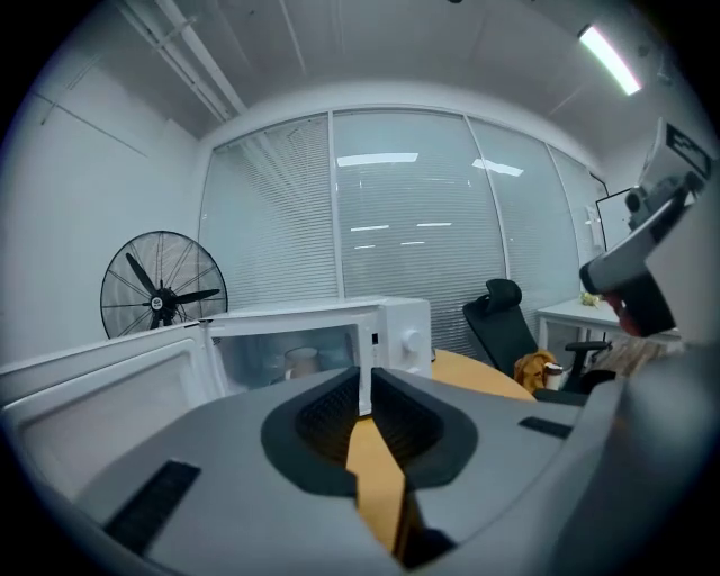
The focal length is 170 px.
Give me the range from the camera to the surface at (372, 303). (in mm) That's 336 millimetres.
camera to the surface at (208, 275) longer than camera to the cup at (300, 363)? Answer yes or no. Yes.
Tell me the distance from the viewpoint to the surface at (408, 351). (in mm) About 303 millimetres from the camera.
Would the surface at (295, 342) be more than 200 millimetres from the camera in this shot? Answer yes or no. Yes.
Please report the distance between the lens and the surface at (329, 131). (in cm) The surface at (329, 131) sits about 94.5 centimetres away.
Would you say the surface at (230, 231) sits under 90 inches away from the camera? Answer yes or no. Yes.
